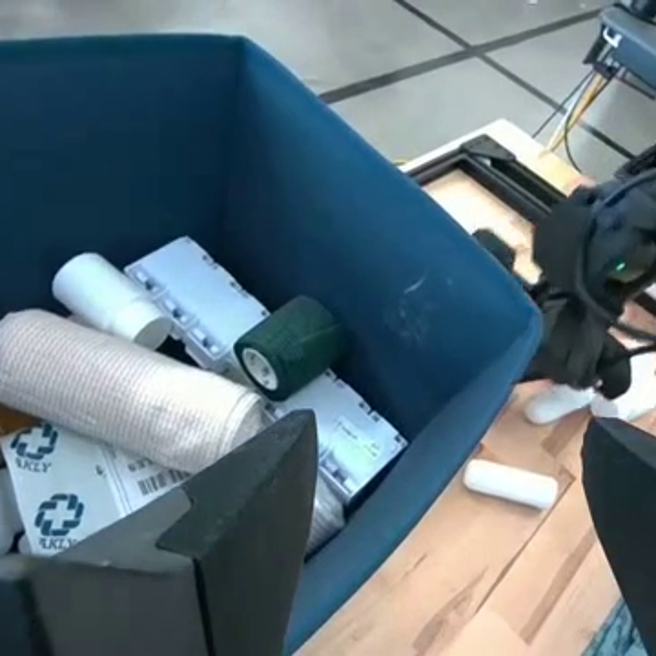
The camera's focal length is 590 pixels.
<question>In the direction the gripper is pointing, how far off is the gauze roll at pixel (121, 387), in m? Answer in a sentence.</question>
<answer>To be level with the gauze roll at pixel (121, 387), the gripper must still advance 0.208 metres.</answer>
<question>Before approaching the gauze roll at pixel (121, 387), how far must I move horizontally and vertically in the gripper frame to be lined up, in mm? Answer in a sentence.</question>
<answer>Aligning the claw with the gauze roll at pixel (121, 387) in the gripper's own frame takes 168 millimetres left and 88 millimetres down.</answer>
